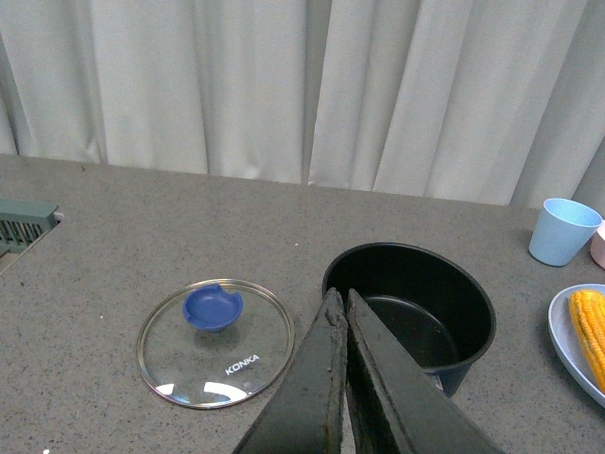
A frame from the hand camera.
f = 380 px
Question: If this photo were rotated a quarter turn anticlockwise, which part would the corn at (587, 303) end up in, top or bottom?
Answer: top

Question: Keeping the grey-green slatted grille at (25, 219) visible while masking the cup at (568, 222), from which side of the image should a card slide in: right or left?
Answer: right

Question: When a scanner sweeps this picture from top to bottom, does it reach the grey-green slatted grille at (25, 219) later than the corn at (587, 303)?
Answer: no

Question: Is it wrong to say the grey-green slatted grille at (25, 219) isn't to the right of the corn at (587, 303)?
Answer: no

Question: If the cup at (568, 222) were pushed a little toward the right edge of the frame, would it get farther from the centre?
Answer: yes

